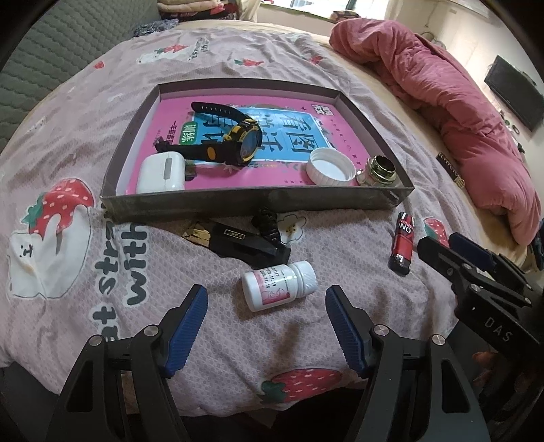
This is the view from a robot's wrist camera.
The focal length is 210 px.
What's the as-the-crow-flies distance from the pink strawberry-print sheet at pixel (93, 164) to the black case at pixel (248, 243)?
~212 millimeters
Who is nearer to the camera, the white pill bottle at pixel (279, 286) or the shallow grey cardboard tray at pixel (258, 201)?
The white pill bottle
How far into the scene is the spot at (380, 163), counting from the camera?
~191 millimeters
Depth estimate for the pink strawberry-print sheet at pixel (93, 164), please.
~174 millimeters
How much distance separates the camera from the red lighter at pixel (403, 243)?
~188 millimeters
